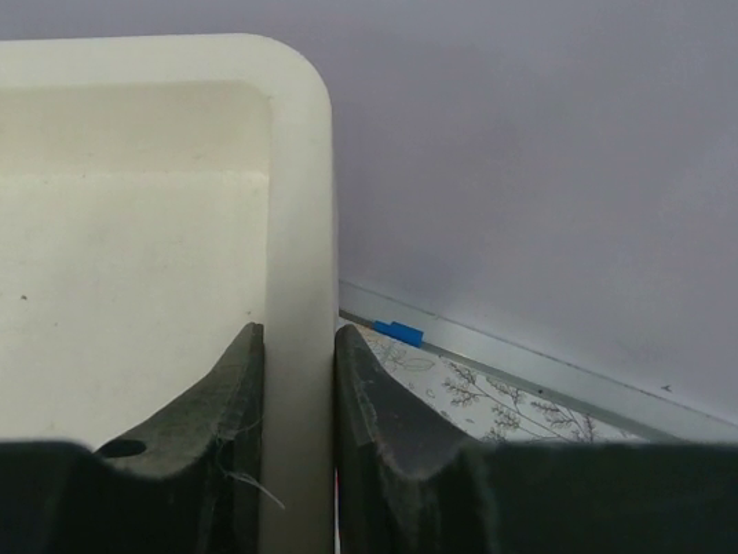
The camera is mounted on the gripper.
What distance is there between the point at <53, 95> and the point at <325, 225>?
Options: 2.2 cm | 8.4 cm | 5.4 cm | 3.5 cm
8.4 cm
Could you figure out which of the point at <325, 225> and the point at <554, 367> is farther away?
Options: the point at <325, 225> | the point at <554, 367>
the point at <554, 367>
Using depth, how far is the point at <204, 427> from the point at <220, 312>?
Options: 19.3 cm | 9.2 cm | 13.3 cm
9.2 cm
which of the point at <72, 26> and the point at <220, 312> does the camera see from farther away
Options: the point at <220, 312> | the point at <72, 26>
the point at <72, 26>
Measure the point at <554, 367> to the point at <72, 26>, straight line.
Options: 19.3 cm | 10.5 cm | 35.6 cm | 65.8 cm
35.6 cm
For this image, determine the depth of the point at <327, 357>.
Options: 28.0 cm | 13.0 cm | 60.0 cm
13.0 cm
